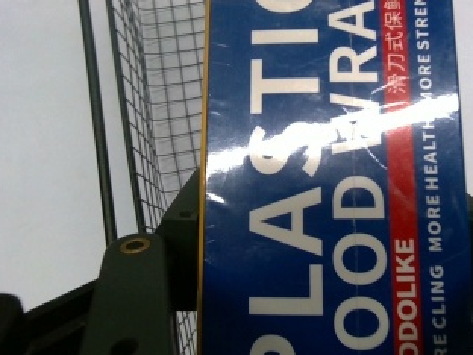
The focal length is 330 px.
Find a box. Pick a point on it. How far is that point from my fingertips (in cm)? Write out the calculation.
Where the fingertips would meet: pixel (309, 188), depth: about 11.2 cm
Box: pixel (331, 199), depth: about 7.3 cm
Forward = object depth - fingertip depth = 7.3 - 11.2 = -3.9 cm
Right of the fingertips: about 0.1 cm
Down from the fingertips: about 0.2 cm
Distance = sqrt(forward^2 + right^2 + down^2) = sqrt((-3.9)^2 + 0.1^2 + 0.2^2) = 3.9 cm
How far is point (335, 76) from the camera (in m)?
0.08
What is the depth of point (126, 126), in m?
0.16
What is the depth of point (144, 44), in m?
0.26
